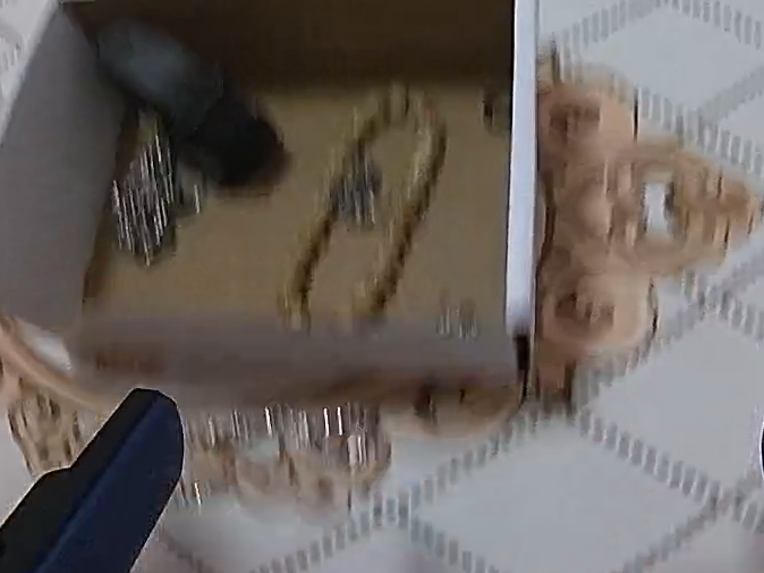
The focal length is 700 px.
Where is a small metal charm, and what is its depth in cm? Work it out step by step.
Location: (359, 186)
Opposite edges: (349, 224), (363, 153)
Apparent size = √((363 - 349)² + (224 - 153)²) = 72 px
True size ≈ 2.7 cm
Distance = focal length × true size / apparent size = 700 × 2.7 / 72 = 26.3 cm
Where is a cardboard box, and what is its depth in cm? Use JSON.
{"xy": [308, 42], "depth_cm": 24.8}
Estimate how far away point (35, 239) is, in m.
0.216
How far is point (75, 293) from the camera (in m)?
0.239
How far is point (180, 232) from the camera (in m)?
0.253
